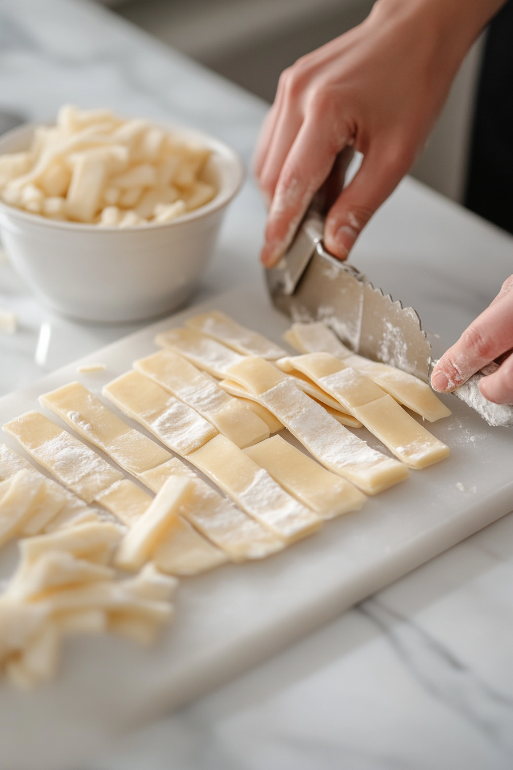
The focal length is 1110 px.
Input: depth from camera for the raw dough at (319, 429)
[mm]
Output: 551 mm
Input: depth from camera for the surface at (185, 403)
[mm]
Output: 569 mm
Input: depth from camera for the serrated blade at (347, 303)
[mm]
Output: 603 mm
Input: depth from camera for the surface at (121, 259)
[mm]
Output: 596 mm
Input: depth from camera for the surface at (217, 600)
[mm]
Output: 490 mm
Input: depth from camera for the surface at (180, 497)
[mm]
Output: 506 mm
